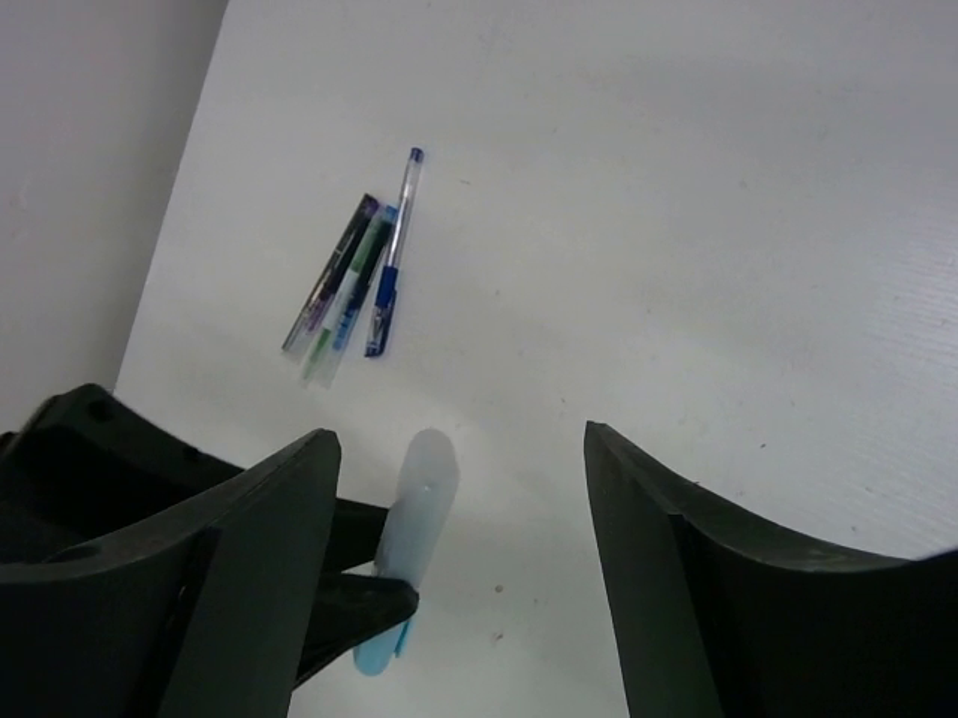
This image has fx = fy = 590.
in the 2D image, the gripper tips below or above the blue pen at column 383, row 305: below
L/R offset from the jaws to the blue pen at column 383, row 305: left 0.061 metres
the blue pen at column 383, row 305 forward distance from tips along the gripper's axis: 0.212 metres
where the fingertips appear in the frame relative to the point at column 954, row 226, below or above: below
